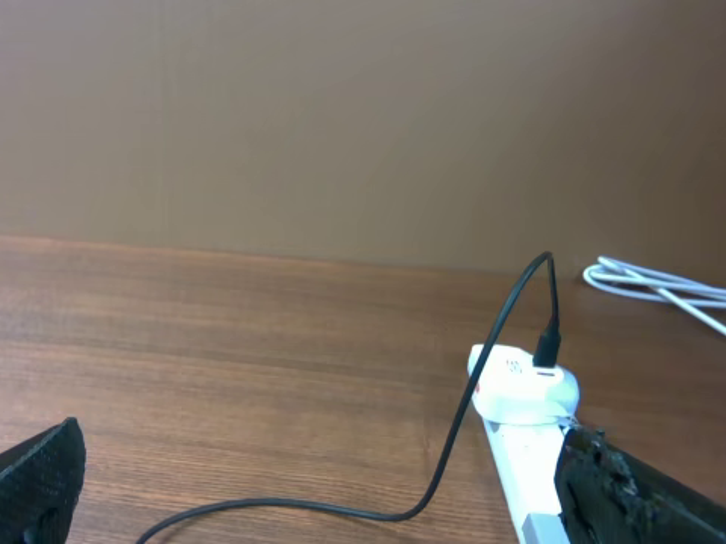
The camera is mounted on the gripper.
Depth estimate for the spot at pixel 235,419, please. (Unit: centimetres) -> approx. 36.4 cm
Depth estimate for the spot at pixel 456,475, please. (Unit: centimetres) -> approx. 34.2 cm
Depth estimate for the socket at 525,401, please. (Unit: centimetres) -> approx. 34.9 cm
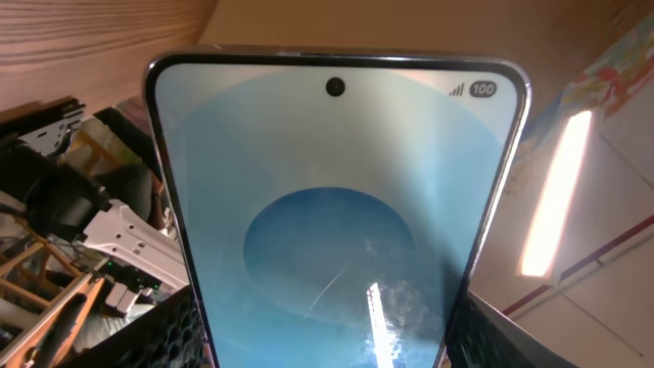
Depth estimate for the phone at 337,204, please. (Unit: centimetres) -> approx. 7.3 cm
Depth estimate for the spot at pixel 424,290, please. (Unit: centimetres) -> approx. 8.2 cm
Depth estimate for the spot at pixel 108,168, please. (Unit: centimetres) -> approx. 160.9 cm
